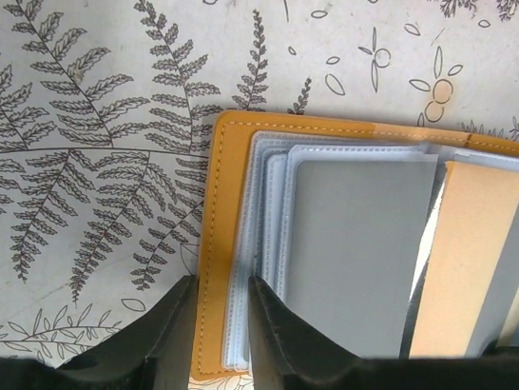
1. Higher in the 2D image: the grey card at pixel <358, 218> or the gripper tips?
The grey card at pixel <358, 218>.
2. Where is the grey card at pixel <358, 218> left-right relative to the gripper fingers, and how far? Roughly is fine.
Right 0.05 meters.
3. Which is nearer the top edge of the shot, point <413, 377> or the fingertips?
The fingertips.
